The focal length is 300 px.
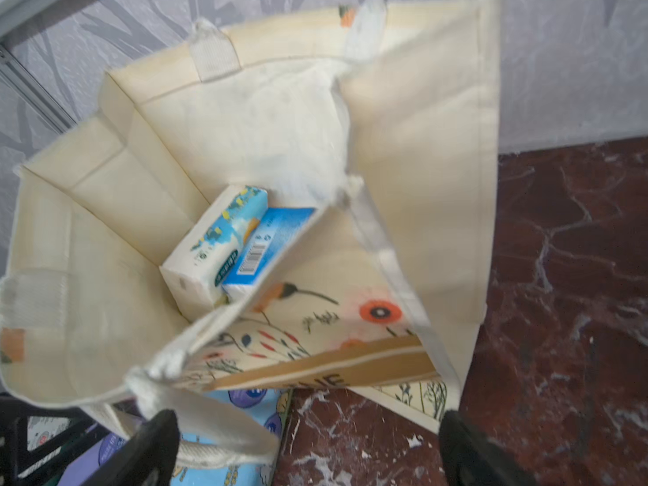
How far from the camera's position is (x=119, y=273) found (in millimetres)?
244

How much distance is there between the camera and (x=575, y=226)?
38.0 centimetres

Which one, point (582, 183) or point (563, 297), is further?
point (582, 183)

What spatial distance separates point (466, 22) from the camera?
0.443 ft

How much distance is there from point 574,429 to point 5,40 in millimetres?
1012

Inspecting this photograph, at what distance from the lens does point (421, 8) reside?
158 mm

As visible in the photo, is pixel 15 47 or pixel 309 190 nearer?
pixel 309 190

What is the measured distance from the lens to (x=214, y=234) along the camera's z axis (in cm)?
30.5

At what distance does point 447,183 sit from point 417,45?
0.236 ft

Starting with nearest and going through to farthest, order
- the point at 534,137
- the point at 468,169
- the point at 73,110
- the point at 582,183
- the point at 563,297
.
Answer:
the point at 468,169 → the point at 563,297 → the point at 582,183 → the point at 534,137 → the point at 73,110

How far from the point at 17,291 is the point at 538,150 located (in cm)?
60.6

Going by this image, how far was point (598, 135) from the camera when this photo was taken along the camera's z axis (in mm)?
456

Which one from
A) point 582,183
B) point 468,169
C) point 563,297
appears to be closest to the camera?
point 468,169

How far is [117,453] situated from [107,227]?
0.796 feet

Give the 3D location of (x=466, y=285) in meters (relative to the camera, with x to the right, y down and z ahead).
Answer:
(0.122, 0.035, 0.265)

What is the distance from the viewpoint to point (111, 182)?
0.247m

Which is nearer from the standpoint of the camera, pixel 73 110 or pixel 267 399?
pixel 267 399

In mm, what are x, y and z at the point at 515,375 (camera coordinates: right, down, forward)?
(189, 123, 304)

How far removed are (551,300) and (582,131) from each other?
0.287 metres

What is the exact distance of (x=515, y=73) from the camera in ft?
1.439

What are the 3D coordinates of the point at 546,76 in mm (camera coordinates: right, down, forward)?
(302, -212, 434)

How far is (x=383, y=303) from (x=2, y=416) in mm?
246

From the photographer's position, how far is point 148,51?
0.513 meters
